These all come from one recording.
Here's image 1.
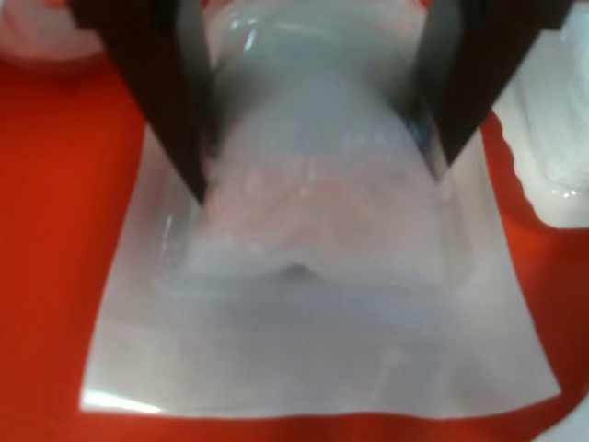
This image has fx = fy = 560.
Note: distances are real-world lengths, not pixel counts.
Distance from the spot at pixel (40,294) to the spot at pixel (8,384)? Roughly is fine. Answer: 16 mm
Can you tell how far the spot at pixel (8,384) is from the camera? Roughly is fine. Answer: 89 mm
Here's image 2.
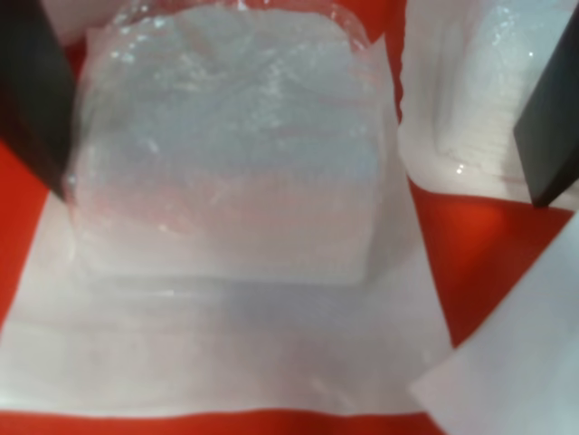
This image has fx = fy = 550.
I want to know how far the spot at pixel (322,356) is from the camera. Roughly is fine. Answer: 96 mm
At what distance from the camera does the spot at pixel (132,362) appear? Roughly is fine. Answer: 93 mm
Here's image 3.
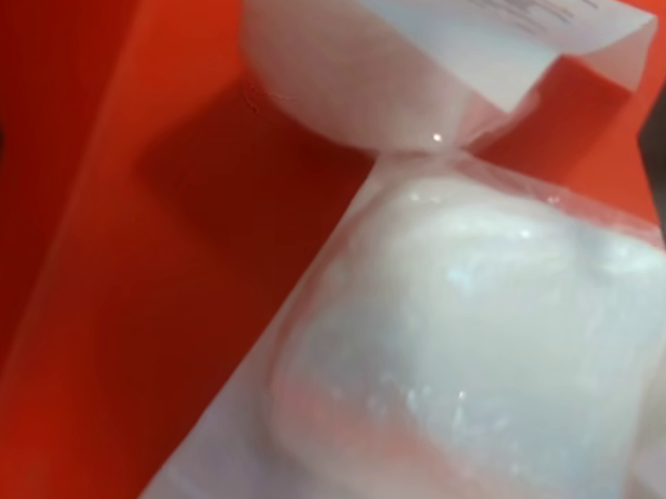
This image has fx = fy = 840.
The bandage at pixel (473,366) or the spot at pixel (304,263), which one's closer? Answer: The bandage at pixel (473,366)
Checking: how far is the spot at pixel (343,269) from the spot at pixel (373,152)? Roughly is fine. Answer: 37 mm
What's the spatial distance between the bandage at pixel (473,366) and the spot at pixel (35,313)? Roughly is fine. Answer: 80 mm
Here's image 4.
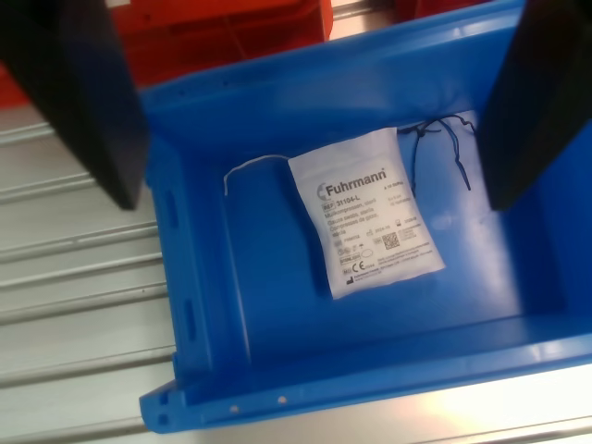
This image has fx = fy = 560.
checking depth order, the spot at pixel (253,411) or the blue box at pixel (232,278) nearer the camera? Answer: The spot at pixel (253,411)
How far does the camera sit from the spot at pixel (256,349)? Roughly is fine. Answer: 349 mm
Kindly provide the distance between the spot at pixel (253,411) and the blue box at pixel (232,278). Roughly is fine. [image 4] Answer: 123 mm
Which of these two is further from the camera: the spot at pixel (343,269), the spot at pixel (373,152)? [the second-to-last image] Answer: The spot at pixel (373,152)
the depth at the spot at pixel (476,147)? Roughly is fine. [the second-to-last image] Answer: 163 mm
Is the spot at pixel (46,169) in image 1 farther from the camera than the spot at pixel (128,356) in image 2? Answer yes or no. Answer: Yes
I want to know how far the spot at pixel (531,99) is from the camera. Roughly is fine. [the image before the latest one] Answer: 170 mm
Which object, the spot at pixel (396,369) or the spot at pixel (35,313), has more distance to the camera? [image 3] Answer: The spot at pixel (35,313)
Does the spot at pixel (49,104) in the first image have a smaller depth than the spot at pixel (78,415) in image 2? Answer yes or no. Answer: No
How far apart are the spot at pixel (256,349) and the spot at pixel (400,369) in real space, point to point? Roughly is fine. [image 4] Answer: 134 mm
